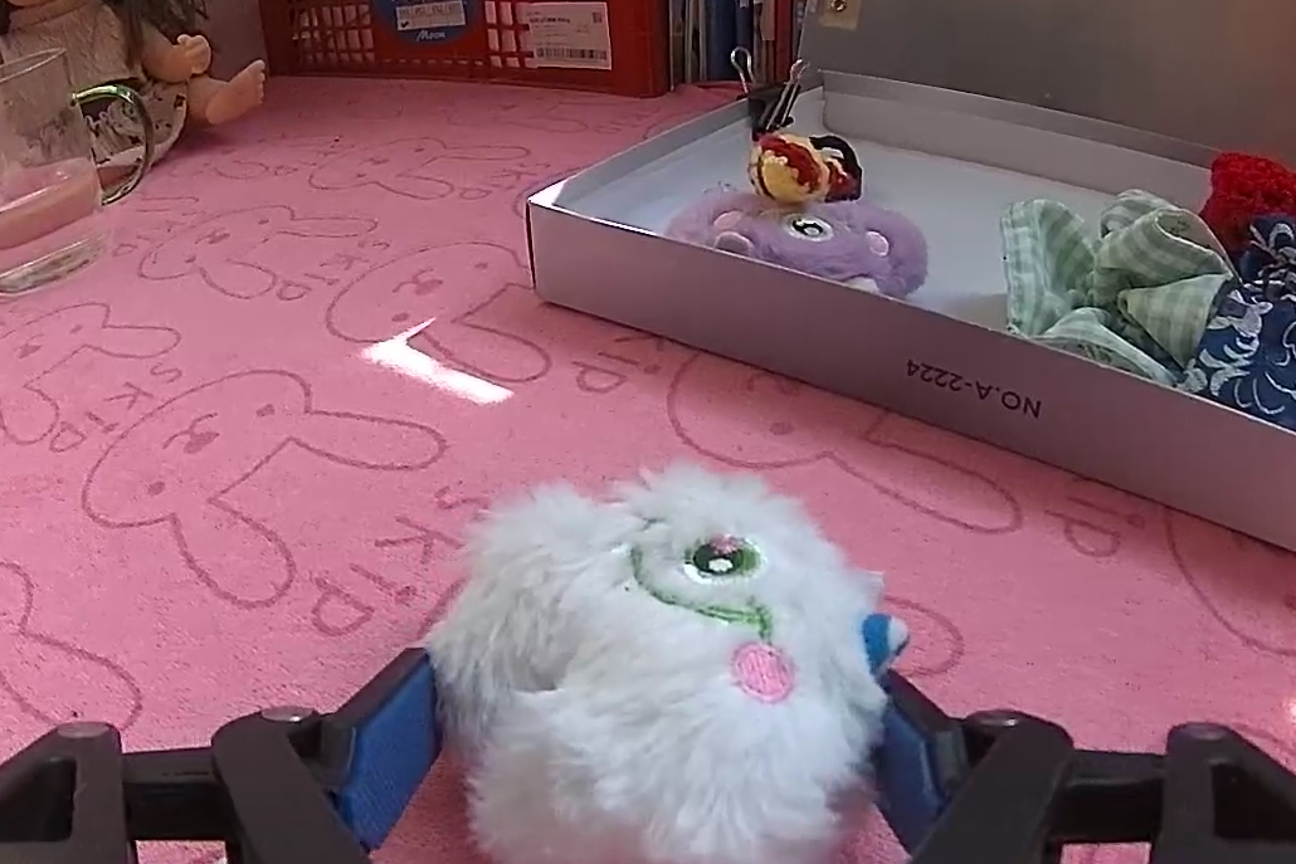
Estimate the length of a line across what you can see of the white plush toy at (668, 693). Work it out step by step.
Actual size ≈ 6.0 cm
Opposite edges: (438, 699), (881, 688)
Apparent size = √((881 - 438)² + (699 - 688)²) = 443 px
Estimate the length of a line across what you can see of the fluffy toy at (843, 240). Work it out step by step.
Actual size ≈ 7.4 cm
Opposite edges: (697, 201), (928, 263)
Apparent size = √((928 - 697)² + (263 - 201)²) = 239 px
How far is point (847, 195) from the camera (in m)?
0.30
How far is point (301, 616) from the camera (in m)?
0.20
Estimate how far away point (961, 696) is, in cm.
17.1
